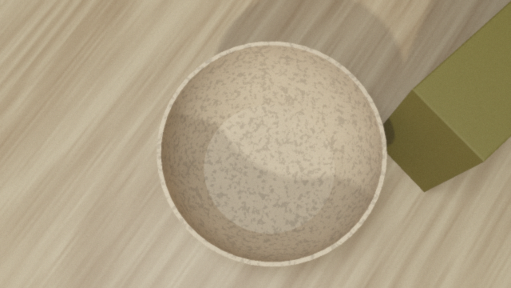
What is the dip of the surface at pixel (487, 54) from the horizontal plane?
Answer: about 0°
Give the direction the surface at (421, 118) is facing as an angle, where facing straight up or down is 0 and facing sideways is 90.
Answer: about 90°
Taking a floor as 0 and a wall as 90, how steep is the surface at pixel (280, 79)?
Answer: about 66°
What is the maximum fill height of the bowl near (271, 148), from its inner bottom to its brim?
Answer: about 5.3 cm
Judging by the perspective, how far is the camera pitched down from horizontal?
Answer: about 77°
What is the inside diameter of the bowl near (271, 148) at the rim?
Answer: about 11.9 cm
